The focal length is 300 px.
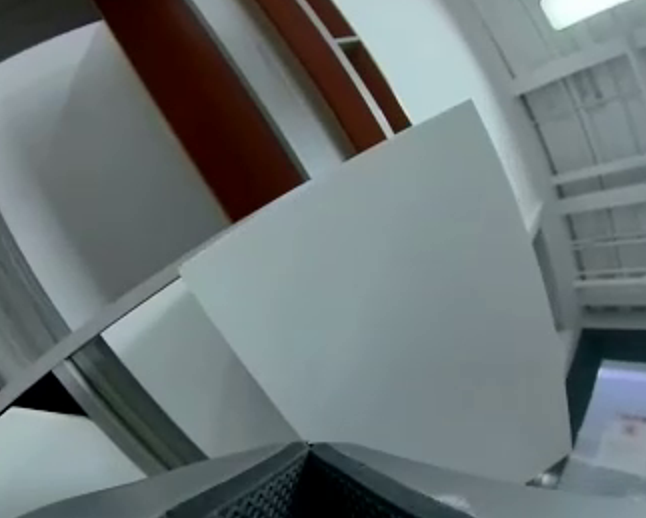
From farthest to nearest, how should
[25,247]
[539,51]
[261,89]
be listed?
[539,51] > [25,247] > [261,89]

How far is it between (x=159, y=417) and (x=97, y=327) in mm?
84

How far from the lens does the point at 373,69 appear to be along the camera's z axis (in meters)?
0.81

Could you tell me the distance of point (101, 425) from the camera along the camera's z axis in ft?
0.56

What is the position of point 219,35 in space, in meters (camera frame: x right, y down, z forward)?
(-0.098, -0.224, 0.259)

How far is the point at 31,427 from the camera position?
0.470 feet

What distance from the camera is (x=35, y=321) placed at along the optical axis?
1.029 ft

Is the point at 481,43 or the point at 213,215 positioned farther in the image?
the point at 481,43

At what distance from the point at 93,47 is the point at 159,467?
83.8cm

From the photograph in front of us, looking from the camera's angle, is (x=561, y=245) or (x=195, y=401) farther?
(x=561, y=245)

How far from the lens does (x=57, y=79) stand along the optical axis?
0.48 metres

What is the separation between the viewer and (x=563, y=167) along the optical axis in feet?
6.00

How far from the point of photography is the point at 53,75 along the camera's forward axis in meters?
0.47

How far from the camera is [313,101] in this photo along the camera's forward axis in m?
0.30

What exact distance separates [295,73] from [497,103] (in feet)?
5.70

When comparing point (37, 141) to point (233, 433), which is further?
point (37, 141)

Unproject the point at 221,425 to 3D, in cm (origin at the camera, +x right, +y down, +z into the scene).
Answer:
(-8.2, 13.4, 21.5)

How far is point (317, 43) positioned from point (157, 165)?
0.46m

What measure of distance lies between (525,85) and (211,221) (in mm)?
2037

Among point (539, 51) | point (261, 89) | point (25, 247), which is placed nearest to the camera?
point (261, 89)

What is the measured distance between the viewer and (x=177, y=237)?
59.4 centimetres

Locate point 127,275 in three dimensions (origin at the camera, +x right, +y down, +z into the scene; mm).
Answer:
(-388, 25, 534)

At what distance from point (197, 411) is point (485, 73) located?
205.2 centimetres
